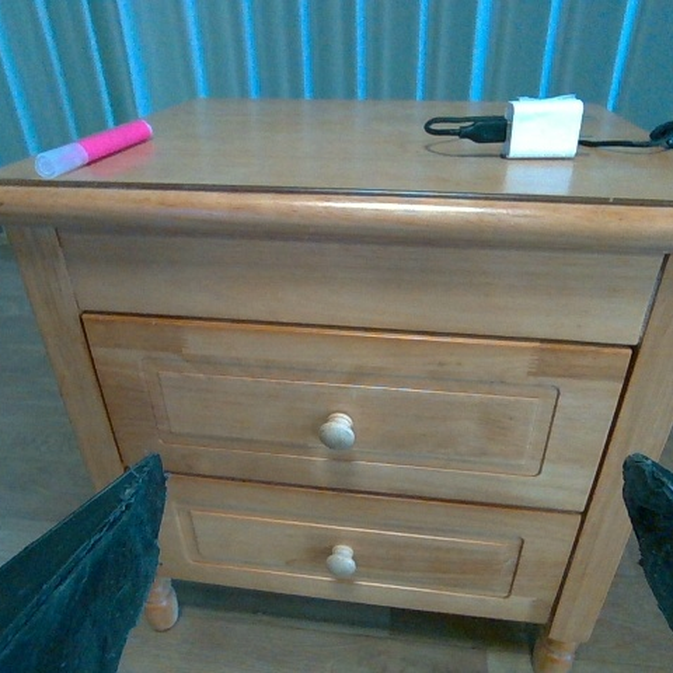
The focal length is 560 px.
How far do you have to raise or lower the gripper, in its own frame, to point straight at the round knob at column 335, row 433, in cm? down 17.7 cm
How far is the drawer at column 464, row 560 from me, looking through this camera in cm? 45.7 cm
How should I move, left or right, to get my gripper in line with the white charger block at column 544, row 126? right
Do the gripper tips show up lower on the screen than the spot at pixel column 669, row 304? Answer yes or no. yes
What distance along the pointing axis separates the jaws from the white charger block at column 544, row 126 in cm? 30.0 cm
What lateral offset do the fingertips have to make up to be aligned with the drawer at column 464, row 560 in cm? right 9.5 cm
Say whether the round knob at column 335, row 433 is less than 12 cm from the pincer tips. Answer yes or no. no
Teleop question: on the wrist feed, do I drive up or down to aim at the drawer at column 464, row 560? down
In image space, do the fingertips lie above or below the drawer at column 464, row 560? above
